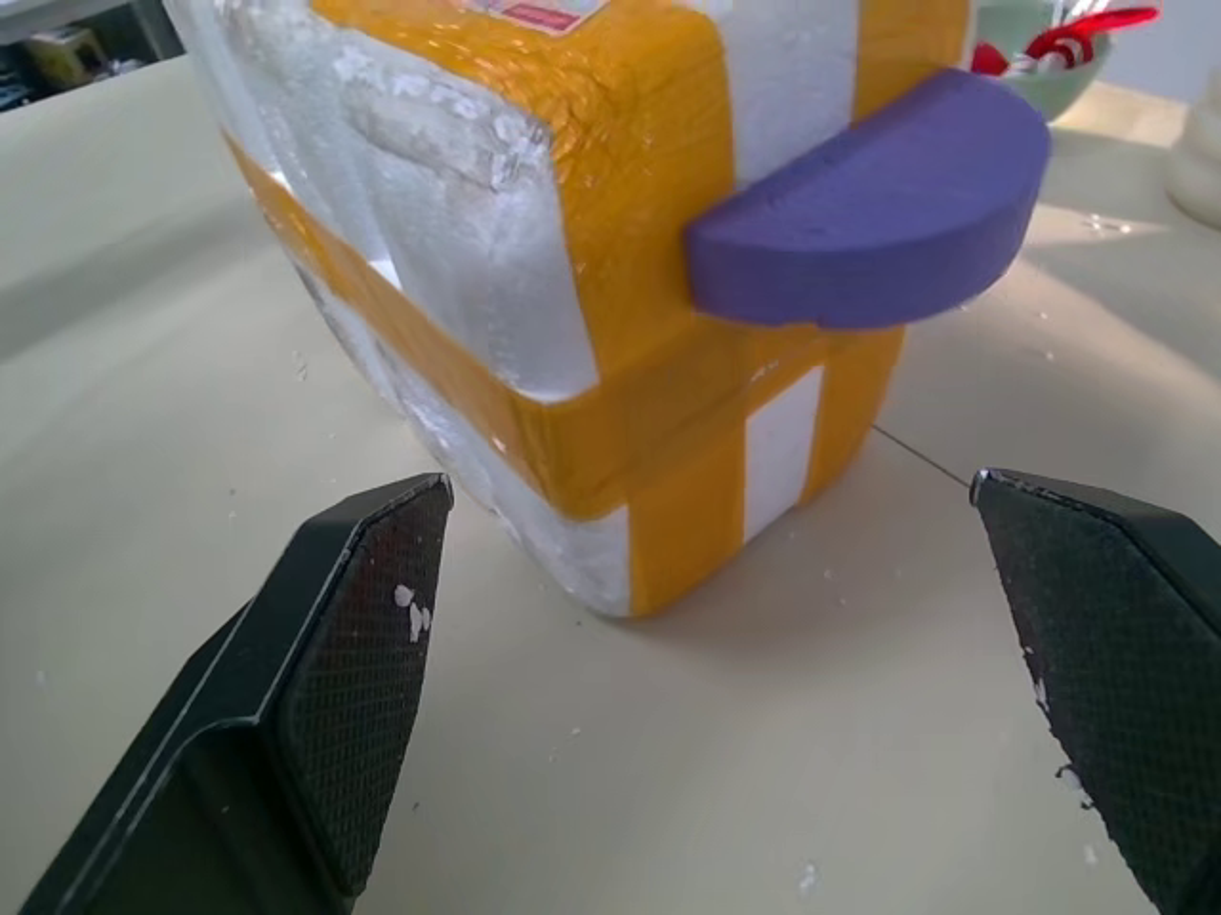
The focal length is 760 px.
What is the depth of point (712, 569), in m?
0.293
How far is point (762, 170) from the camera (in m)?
0.167
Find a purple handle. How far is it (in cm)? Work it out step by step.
Pixel: (869, 182)
Endpoints: (730, 320), (1046, 130)
Apparent span = sqrt((1046 - 730)**2 + (320 - 130)**2) = 369 px
True span ~ 8.5 cm
Depth = focal length * true span / apparent span = 760 * 8.5 / 369 = 17.5 cm
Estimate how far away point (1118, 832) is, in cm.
7.2
